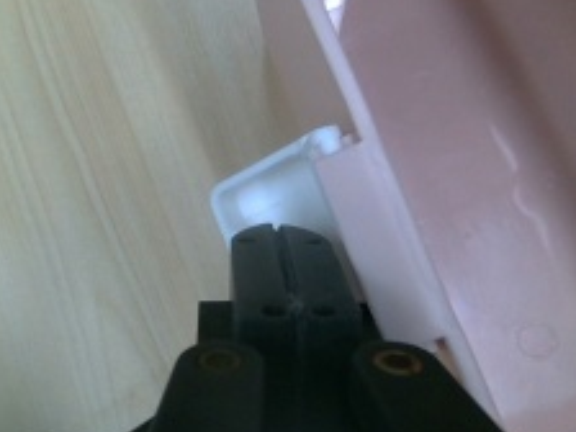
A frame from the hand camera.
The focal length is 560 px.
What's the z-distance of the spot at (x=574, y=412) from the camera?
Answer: 0.205 m.
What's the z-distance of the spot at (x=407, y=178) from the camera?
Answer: 0.211 m.
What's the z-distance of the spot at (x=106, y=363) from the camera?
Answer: 0.209 m.
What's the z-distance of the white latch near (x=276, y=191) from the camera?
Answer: 0.129 m.
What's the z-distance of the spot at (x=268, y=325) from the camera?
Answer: 0.082 m.
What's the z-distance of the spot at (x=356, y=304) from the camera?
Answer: 0.086 m.
